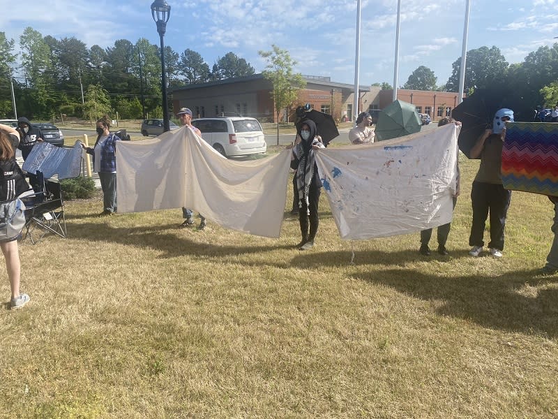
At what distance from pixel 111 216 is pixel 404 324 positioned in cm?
616

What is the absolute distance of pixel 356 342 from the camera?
3404 millimetres

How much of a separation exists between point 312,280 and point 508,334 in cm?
202

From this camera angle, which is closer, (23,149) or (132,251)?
(132,251)

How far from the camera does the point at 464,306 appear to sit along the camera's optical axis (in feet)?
13.3

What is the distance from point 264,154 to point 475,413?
51.0 ft

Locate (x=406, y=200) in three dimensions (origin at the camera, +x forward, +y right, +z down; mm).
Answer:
(5086, 1631, -111)

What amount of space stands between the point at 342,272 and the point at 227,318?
5.71 ft

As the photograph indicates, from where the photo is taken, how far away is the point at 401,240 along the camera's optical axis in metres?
6.25

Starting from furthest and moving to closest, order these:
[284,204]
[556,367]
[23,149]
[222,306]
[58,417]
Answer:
[23,149] → [284,204] → [222,306] → [556,367] → [58,417]

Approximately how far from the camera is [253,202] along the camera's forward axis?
5641mm

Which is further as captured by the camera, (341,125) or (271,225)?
(341,125)

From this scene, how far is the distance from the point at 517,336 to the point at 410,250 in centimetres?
236

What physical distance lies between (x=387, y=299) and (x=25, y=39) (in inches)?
3051

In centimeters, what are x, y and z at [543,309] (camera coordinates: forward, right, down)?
(398, 263, 99)

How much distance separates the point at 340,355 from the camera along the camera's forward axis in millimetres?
3227

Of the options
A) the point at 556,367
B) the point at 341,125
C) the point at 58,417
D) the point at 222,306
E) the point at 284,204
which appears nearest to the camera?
the point at 58,417

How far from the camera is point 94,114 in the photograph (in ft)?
103

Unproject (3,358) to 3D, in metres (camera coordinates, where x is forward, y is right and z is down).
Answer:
(3.18, -2.20, 1.19)

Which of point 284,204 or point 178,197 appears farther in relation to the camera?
point 178,197

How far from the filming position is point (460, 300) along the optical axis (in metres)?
4.20

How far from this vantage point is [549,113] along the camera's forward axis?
32.7 ft

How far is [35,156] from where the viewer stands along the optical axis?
785cm
